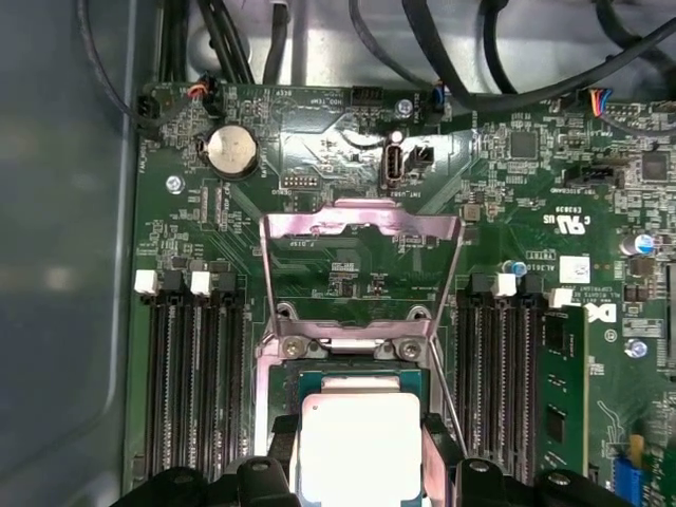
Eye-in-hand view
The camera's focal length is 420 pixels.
For this image, determine the depth of point [507, 180]. Answer in centimetres. Reply in plain English.

Point [507, 180] sits 17.8 centimetres from the camera.

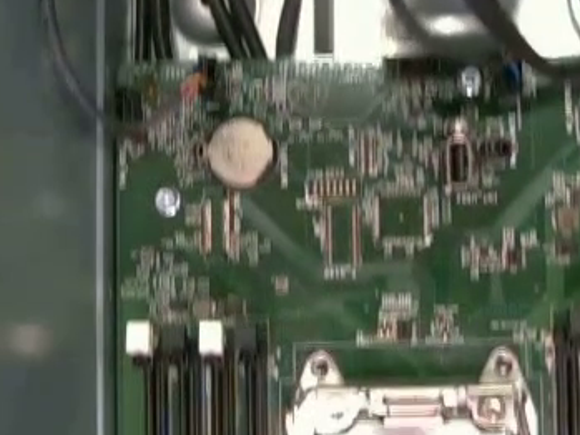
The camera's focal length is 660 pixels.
For this image, determine the depth of the green board at [388, 211]. Answer in centimetres. Reply in plain English.

The green board at [388, 211] sits 20.2 centimetres from the camera.

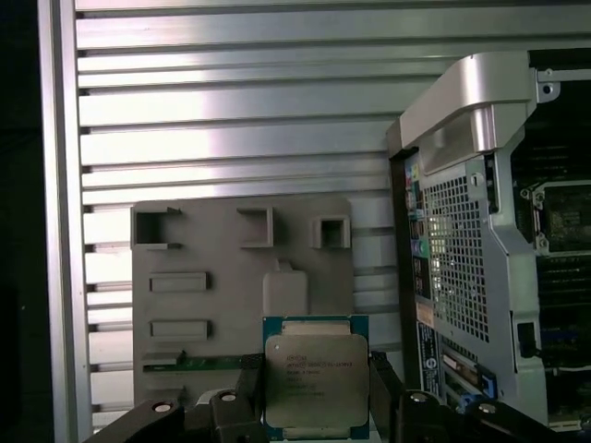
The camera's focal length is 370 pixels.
For this image, determine the depth of point [109, 65]. Answer in centimetres. Reply in plain English.

Point [109, 65] sits 37.3 centimetres from the camera.

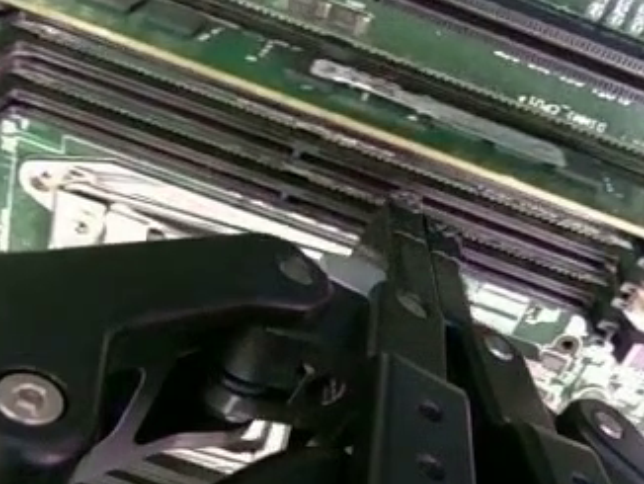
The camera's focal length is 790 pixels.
For this image, determine the depth of point [147, 131]. Answer in centimetres. Reply in plain English.

Point [147, 131] sits 16.7 centimetres from the camera.

